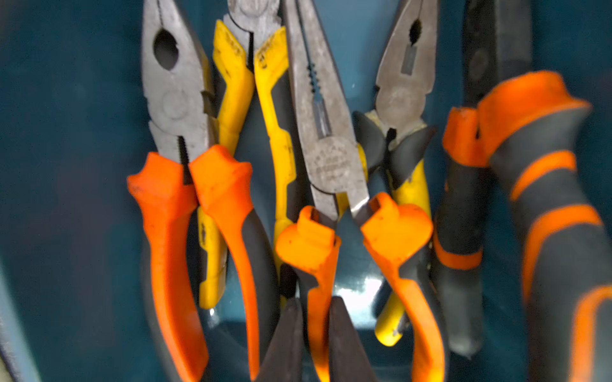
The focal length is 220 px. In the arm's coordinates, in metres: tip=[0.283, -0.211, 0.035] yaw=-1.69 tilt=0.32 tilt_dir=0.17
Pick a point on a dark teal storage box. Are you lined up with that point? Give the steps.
Dark teal storage box: at (75, 137)
Spot straight below the gripper: (309, 309)
Error right in the image ≈ -0.076 m
Error up in the image ≈ 0.069 m
Image right, in the arm's axes = (cos(yaw), sin(yaw)) = (cos(-1.69), sin(-1.69)) = (-0.119, -0.993)
Image up, in the arm's axes = (-sin(yaw), cos(yaw)) = (0.993, -0.119)
Move = error right × image right + error up × image up = -0.076 × (-0.119, -0.993) + 0.069 × (0.993, -0.119) = (0.078, 0.067) m
Goal = tip + move = (0.283, -0.211) + (0.078, 0.067) = (0.361, -0.144) m
Distance to move = √(0.078² + 0.067²) = 0.103 m
Lined up (within 0.02 m)? 0.103 ≥ 0.02, so no
